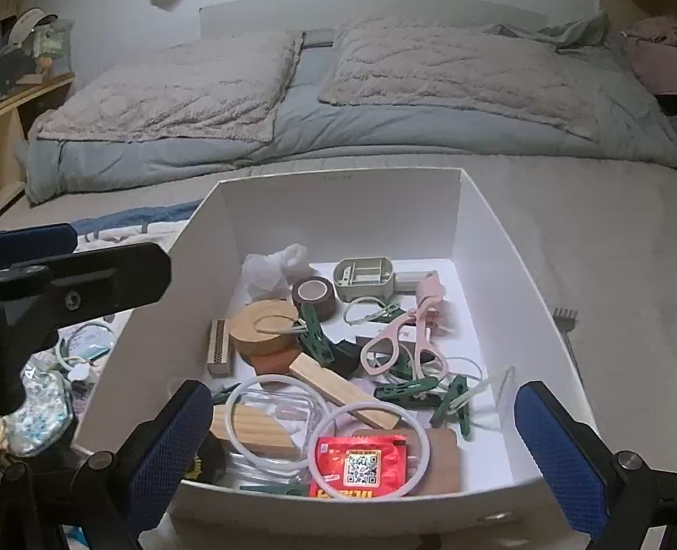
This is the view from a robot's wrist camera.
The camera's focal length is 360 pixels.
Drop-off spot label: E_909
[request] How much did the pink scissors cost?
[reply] Can't tell from the photo
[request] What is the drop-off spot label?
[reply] E_909
[request] From the camera, how far is the round wooden disc at (263, 326)?
[reply] 12.3 inches
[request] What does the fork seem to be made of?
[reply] Metal
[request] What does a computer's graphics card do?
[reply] It processes and renders the images shown on the screen.
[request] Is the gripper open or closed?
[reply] It's open
